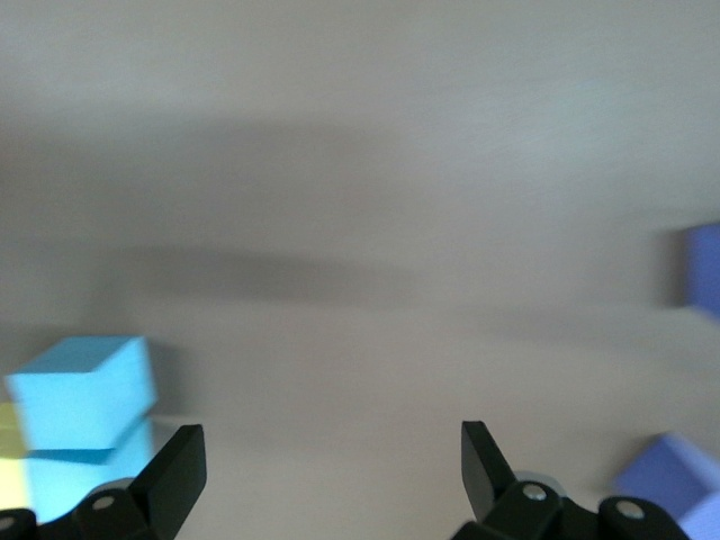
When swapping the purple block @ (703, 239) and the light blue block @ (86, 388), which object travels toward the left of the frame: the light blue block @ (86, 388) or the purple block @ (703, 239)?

the purple block

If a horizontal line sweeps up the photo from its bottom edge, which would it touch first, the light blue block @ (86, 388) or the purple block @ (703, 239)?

the light blue block

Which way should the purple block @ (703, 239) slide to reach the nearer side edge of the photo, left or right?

right

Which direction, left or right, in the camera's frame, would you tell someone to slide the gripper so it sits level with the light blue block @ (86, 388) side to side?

left

